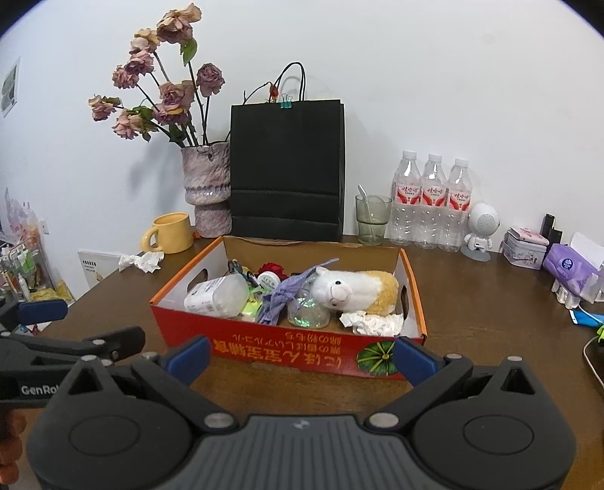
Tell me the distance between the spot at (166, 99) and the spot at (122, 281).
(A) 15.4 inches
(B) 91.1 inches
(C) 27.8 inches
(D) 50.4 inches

A

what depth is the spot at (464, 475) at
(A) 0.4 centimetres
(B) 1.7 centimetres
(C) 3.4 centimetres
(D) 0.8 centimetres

C

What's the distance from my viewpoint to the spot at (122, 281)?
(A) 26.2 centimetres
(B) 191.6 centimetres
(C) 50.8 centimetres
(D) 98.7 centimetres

C

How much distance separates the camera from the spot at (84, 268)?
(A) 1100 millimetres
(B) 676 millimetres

A

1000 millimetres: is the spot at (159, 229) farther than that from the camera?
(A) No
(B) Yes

A

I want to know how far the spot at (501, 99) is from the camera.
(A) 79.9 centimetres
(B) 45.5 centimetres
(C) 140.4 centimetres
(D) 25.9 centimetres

B

